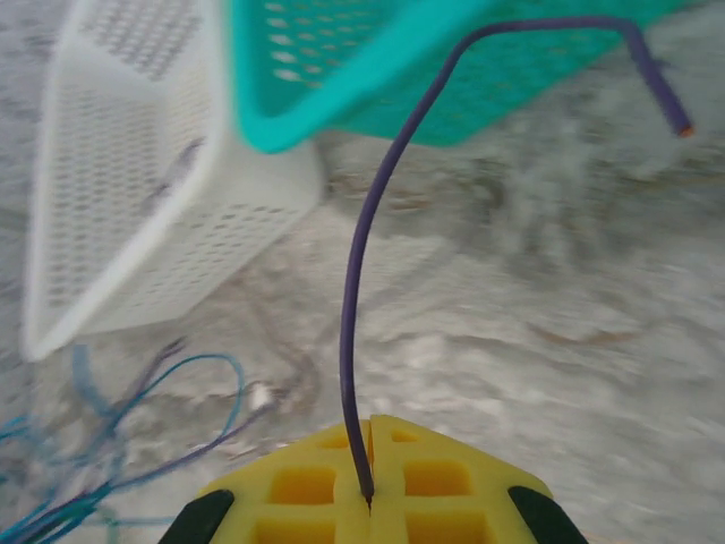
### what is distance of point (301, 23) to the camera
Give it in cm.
Point (301, 23) sits about 20.7 cm away.

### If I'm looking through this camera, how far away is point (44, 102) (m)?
It's about 0.421 m away.

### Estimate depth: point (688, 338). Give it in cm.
Somewhere near 15.2 cm.

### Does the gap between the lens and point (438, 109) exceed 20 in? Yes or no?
No.

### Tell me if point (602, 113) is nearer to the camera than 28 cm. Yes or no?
Yes.

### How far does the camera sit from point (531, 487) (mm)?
Somewhere near 63 mm.

